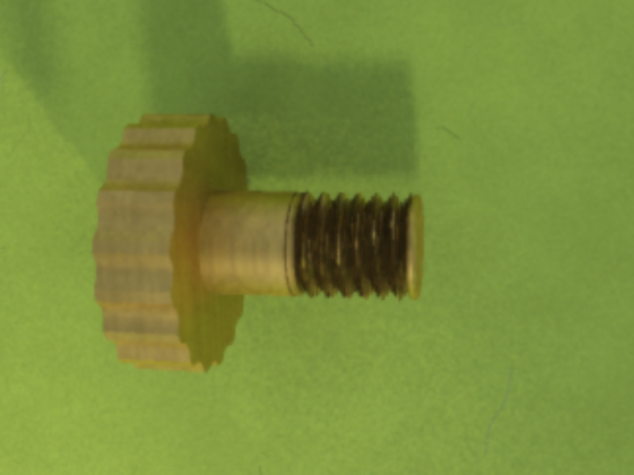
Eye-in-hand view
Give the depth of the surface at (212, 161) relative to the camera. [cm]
12.7 cm from the camera.
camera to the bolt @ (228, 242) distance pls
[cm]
Estimated at 12.2 cm.
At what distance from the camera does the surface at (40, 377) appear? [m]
0.165 m from the camera.
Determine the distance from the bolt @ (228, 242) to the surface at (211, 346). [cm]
1.8 cm or so.
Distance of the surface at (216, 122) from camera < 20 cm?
Yes.
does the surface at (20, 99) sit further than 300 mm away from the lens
No.
